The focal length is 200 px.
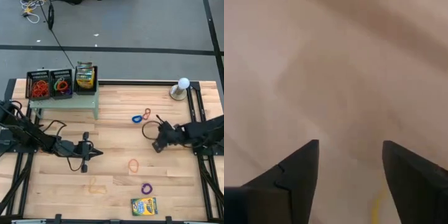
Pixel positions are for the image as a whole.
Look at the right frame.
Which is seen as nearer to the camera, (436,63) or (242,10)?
(436,63)

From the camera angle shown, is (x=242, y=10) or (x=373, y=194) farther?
(x=242, y=10)

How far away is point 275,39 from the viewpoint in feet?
0.476

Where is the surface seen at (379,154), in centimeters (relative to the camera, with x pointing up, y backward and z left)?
(-2.7, -12.6, -2.7)

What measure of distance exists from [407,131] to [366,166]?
1.33 inches

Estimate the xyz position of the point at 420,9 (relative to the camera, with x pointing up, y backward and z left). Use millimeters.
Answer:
(68, -134, -56)

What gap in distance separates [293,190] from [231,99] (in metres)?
0.109

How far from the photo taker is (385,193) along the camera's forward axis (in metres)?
0.123

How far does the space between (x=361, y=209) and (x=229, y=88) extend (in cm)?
12.2

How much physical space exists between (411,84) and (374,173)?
0.061 meters

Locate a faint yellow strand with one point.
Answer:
(376, 210)

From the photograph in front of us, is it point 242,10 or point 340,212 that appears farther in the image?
point 242,10

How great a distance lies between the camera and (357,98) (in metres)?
0.132

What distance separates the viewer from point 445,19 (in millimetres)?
131

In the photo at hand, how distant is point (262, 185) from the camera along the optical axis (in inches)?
2.29

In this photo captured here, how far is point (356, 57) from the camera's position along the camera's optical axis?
0.136 meters

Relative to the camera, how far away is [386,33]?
0.135 meters

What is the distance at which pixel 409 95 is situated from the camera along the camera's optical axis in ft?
0.420
